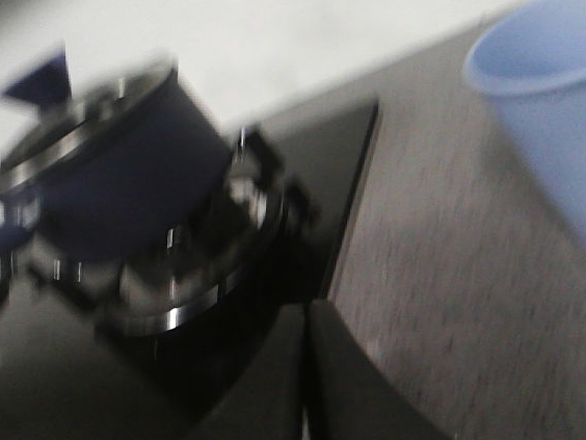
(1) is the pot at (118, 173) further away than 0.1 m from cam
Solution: Yep
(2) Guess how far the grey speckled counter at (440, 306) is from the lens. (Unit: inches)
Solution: I'd say 10.4 in.
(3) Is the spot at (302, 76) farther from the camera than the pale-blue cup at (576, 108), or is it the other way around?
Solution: The spot at (302, 76) lies farther out.
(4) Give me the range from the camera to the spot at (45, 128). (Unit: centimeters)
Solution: It's 36.3 cm away.
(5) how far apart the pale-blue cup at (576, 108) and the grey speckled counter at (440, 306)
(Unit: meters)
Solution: Straight line: 0.125 m.
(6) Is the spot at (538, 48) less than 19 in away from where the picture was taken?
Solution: Yep
